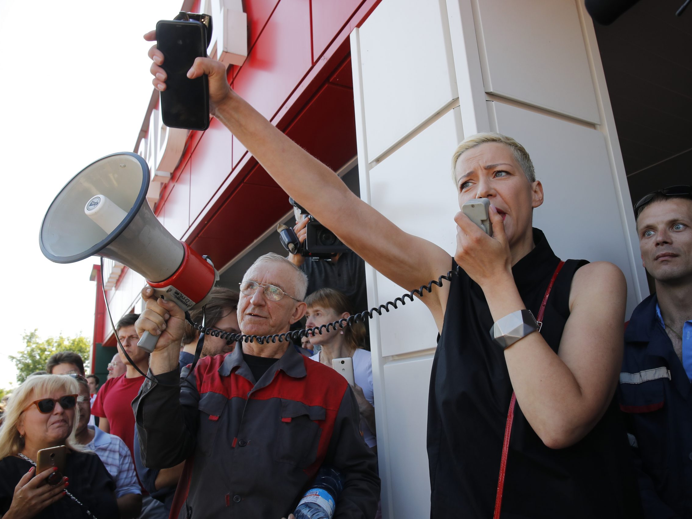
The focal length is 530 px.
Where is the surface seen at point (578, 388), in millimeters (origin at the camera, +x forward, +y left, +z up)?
(1148, -511, -283)

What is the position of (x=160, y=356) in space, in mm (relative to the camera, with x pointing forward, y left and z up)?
(2132, 744, -390)

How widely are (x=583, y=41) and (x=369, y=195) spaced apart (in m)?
1.31

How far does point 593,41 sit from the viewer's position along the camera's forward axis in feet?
8.58

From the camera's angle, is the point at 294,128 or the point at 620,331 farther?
the point at 294,128

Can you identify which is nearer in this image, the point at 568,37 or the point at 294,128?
the point at 568,37

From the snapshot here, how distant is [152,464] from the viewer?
210 cm

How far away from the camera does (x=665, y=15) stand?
11.3ft

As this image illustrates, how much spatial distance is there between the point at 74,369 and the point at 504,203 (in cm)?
513

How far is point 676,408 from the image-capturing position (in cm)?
168

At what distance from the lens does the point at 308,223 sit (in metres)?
3.00

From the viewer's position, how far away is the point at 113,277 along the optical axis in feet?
47.6

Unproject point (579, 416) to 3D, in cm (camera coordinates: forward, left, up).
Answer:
(112, -50, -34)

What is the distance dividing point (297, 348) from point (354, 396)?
106 cm

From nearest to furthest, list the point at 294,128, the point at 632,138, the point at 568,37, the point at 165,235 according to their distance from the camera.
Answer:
the point at 165,235 → the point at 568,37 → the point at 294,128 → the point at 632,138

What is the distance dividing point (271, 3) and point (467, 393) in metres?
4.40

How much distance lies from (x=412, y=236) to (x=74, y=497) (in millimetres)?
2446

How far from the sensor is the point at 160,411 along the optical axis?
2055mm

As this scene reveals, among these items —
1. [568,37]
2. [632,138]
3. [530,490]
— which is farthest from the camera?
[632,138]

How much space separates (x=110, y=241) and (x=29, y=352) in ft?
143

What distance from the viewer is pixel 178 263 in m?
2.11

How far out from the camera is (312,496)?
6.59 ft

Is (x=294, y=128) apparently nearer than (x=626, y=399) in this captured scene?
No
